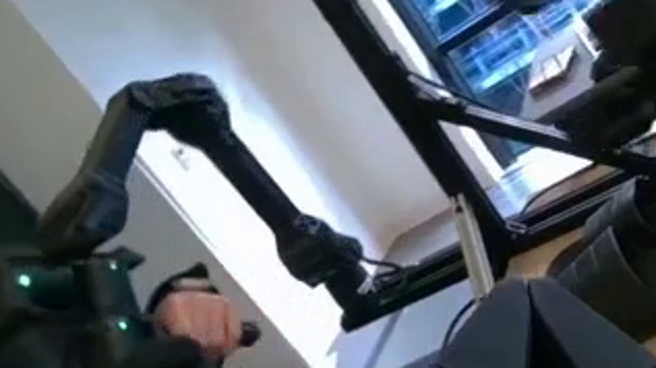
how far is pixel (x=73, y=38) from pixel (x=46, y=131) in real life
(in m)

0.4 meters

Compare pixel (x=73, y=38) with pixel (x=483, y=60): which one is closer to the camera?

pixel (x=73, y=38)

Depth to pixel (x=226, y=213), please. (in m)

3.2 meters

